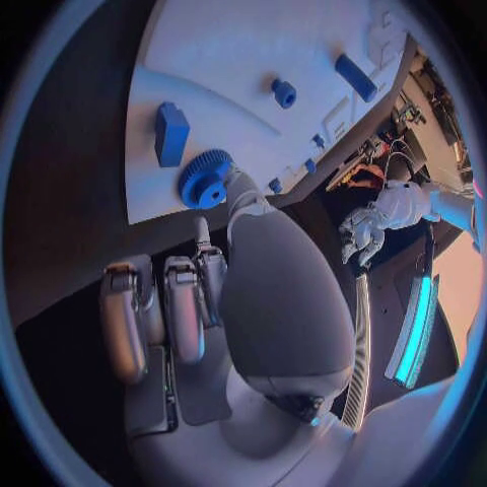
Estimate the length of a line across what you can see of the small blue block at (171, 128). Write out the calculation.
Actual size ≈ 3.0 cm
Edge pixels: (170, 167), (173, 104)
Size in the image = sqrt((173 - 170)^2 + (167 - 104)^2) = 63 px
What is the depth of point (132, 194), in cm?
9.0
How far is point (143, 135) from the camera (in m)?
0.063
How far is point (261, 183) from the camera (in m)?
0.230
